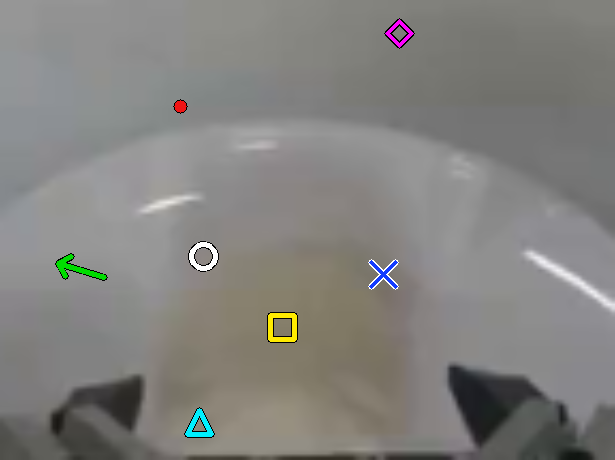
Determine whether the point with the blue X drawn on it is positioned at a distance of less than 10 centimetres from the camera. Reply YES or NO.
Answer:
NO
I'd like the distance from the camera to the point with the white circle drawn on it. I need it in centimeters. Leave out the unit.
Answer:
24.3
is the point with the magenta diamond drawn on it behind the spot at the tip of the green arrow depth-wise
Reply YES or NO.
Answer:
YES
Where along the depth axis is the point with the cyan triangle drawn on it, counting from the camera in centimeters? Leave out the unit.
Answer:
24.2
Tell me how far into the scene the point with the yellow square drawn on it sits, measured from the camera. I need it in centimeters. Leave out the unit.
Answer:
24.6
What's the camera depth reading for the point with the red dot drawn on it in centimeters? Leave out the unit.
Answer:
26.4
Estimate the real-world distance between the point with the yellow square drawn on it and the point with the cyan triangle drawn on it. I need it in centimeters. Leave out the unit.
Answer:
4.0
